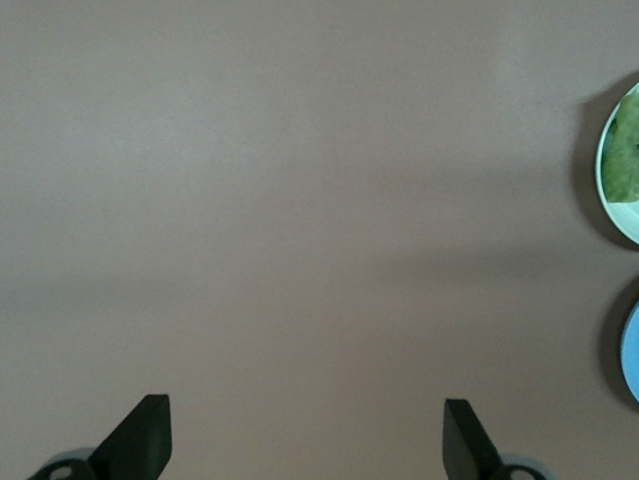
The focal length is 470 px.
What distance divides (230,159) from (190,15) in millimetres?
147

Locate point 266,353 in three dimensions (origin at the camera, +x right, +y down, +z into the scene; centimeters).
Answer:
(-6.0, 12.9, 53.0)

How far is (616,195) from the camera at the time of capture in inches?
18.05

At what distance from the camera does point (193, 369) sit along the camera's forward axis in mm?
537

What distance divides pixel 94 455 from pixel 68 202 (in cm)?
45.4

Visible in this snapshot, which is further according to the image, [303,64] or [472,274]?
[472,274]

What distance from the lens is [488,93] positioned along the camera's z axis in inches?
18.55

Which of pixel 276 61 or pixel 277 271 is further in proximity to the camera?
pixel 277 271

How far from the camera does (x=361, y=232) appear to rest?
0.50 m

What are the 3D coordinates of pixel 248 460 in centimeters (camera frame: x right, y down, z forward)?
(-8.5, 26.4, 55.5)

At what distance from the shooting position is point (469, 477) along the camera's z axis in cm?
11.7

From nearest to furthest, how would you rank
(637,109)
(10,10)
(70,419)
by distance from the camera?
(637,109)
(10,10)
(70,419)

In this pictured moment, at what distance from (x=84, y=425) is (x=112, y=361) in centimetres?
9.1

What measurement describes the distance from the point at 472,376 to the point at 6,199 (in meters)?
0.55

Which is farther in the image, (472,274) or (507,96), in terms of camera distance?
(472,274)

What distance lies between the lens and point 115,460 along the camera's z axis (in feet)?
0.39

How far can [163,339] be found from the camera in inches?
20.95

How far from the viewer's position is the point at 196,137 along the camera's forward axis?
0.49 m

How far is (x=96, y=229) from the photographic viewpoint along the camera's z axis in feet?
1.68

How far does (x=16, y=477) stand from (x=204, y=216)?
40.2 cm

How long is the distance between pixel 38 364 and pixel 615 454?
689 mm

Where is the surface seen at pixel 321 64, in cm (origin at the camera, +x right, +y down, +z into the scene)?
(0.3, -17.8, 47.3)

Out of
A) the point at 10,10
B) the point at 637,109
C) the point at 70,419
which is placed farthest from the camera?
the point at 70,419
